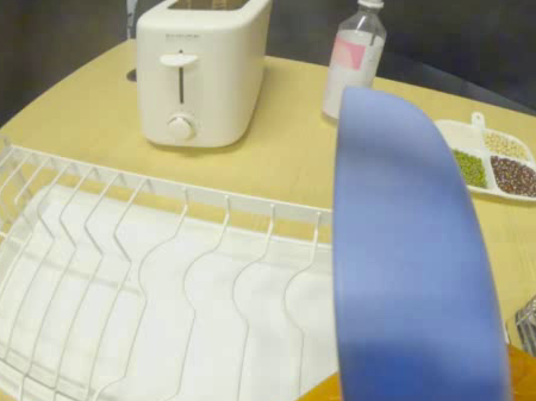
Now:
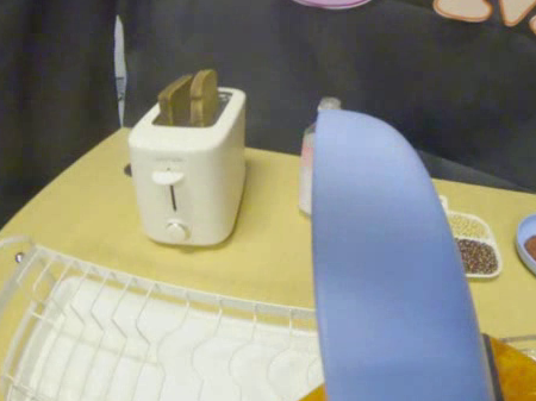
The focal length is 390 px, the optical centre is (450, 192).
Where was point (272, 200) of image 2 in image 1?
[291, 107]
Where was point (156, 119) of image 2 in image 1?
[173, 5]
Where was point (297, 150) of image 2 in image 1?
[316, 69]
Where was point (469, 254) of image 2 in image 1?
[511, 175]
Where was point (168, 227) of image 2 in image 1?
[171, 123]
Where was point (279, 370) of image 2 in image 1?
[297, 297]
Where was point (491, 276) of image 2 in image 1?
[535, 200]
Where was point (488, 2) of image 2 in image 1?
out of view
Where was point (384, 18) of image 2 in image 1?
out of view
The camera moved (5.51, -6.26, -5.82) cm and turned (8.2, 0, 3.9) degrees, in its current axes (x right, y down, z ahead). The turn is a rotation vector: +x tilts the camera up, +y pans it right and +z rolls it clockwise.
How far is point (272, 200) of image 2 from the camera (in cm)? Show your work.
Same point in image 1: (291, 107)
Lens distortion: too large to triangulate
Depth ≈ 58.6 cm
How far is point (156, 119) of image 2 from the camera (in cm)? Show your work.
Same point in image 1: (173, 5)
Lens distortion: too large to triangulate
Depth ≈ 39.3 cm
